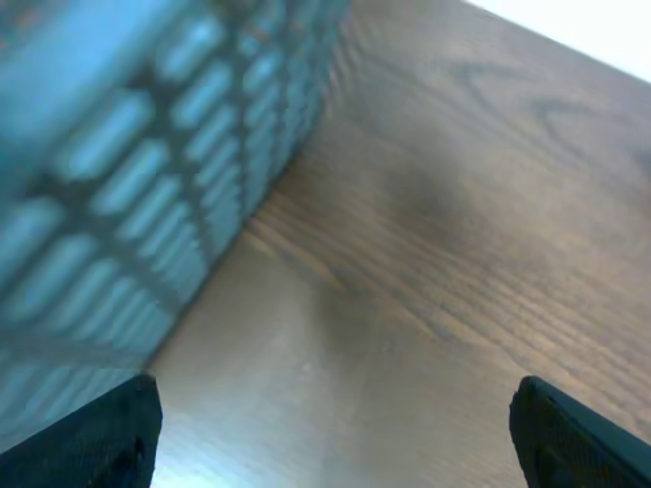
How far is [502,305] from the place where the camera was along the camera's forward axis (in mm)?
351

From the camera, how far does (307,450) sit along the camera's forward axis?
0.991ft

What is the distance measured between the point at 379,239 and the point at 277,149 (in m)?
0.126

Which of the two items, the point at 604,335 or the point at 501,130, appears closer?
the point at 604,335

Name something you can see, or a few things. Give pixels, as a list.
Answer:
- grey mesh basket (101,163)

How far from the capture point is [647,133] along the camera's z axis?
0.428 m

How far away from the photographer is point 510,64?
443 millimetres

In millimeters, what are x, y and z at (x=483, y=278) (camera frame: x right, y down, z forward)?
(129, 28, 358)

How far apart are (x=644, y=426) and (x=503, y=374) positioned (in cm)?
11.4

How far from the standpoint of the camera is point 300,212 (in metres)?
0.364

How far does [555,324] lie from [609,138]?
0.671 feet

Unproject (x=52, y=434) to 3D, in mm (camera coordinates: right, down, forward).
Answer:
(-42, 29, 67)

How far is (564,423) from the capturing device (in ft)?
0.246

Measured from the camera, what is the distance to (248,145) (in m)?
0.214

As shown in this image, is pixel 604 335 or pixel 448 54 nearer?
pixel 604 335

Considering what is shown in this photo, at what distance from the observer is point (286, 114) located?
250 mm

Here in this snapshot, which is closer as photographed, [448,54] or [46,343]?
[46,343]

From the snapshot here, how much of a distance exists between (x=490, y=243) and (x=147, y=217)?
0.296 meters
